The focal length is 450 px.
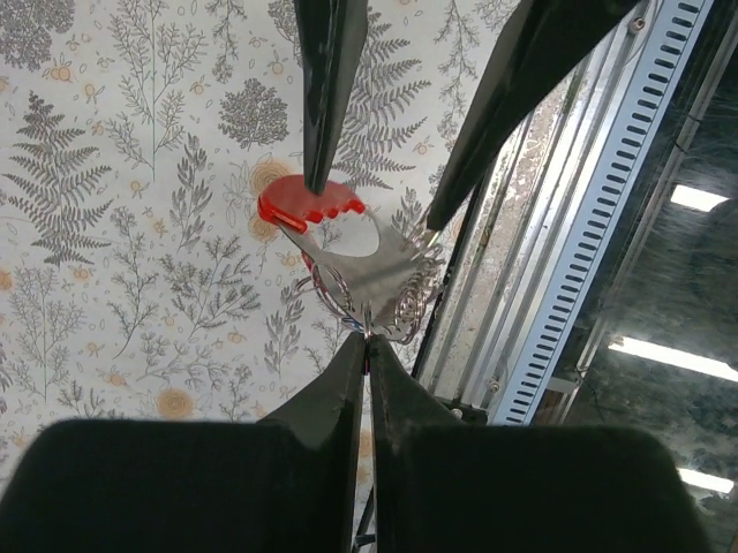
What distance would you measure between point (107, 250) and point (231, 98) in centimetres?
19.0

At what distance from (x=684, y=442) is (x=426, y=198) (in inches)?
15.58

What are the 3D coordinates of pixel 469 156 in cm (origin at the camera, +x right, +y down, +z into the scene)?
(2.6, -3.3, 11.7)

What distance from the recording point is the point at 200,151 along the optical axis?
1.327ft

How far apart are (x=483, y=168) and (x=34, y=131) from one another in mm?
449

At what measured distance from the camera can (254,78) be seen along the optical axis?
387mm

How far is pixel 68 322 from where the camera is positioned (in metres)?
0.45

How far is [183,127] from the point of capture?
39.9cm

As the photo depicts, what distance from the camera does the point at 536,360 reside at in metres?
0.46

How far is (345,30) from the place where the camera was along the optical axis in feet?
0.34

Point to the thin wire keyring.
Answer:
[399, 305]

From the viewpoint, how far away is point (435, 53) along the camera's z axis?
1.250ft

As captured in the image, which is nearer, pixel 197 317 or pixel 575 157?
pixel 575 157

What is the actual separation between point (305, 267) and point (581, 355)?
0.29 m

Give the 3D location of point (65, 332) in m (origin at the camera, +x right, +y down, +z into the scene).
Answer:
(-0.314, 0.051, 0.455)

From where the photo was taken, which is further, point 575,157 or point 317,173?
point 575,157

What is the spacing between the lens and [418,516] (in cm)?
3.5

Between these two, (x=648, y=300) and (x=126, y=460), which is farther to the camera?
(x=648, y=300)
